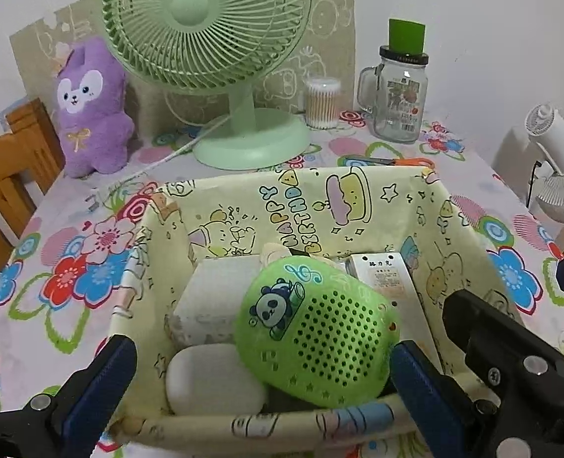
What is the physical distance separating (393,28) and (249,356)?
0.424m

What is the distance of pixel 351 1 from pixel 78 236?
54.2 centimetres

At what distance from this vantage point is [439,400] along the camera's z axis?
0.065m

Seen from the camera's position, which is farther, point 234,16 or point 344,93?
point 344,93

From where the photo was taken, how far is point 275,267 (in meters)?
0.161

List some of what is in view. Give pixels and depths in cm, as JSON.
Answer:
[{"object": "green desk fan", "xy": [209, 28], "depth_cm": 23.1}, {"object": "yellow cartoon-print fabric basket", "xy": [308, 196], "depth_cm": 20.7}, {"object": "white box", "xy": [216, 301], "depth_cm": 16.9}, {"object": "green panda speaker", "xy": [315, 336], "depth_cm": 14.7}, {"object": "printed carton", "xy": [387, 279], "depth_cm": 21.7}, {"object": "white rounded case", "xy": [214, 381], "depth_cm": 13.7}]

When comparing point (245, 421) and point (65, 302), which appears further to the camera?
point (65, 302)

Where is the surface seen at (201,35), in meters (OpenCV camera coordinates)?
(-0.071, -0.182, 0.235)

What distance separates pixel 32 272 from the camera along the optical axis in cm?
27.1

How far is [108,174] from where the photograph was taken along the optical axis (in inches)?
16.28

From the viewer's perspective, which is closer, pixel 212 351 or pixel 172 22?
pixel 212 351

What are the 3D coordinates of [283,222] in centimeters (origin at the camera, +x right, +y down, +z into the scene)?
(0.1, -0.5, 21.6)

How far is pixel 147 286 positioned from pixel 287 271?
7.6cm

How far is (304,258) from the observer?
0.168 m

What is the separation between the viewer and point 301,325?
15.1 centimetres

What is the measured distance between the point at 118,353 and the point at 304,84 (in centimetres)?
46.3

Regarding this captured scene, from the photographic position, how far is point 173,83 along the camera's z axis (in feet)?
0.952

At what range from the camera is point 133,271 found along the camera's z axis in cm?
14.2
